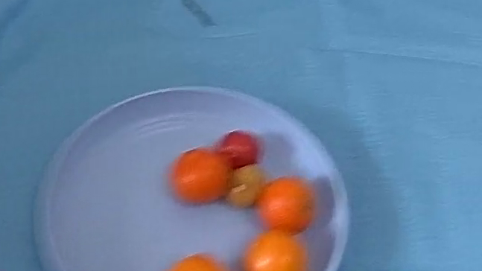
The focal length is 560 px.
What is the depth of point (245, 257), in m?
0.346
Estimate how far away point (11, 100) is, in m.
0.429
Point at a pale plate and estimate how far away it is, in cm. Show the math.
Pixel: (91, 192)
Edges: (34, 221), (349, 221)
Size in the image = 349 - 34 = 315 px
Physical size ~ 20.0 cm
Distance = focal length * physical size / size in the image = 560 * 20.0 / 315 = 35.6 cm
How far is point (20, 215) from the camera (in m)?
0.369
